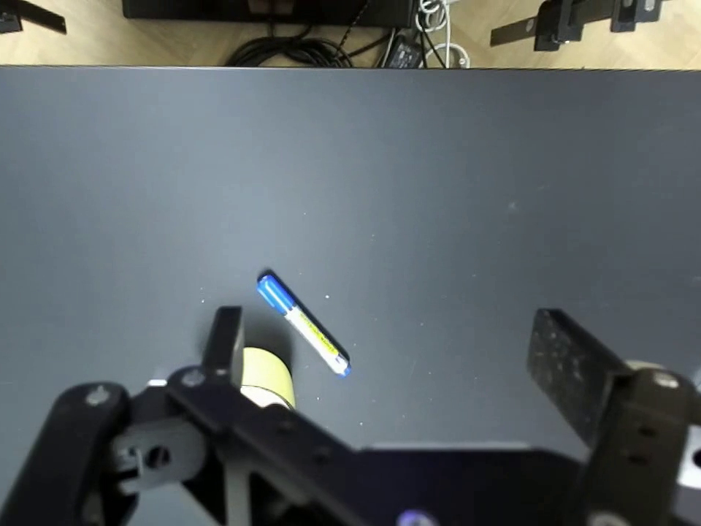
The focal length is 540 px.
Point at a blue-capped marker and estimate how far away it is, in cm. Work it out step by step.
Pixel: (272, 291)
Edge pixels: (260, 277), (347, 373)
Apparent span = √((347 - 260)² + (373 - 277)²) = 130 px
Real span ≈ 13.2 cm
Depth = focal length × real span / apparent span = 540 × 13.2 / 130 = 54.8 cm
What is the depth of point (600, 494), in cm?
7.5
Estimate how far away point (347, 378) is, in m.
0.558
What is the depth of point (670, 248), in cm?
52.9
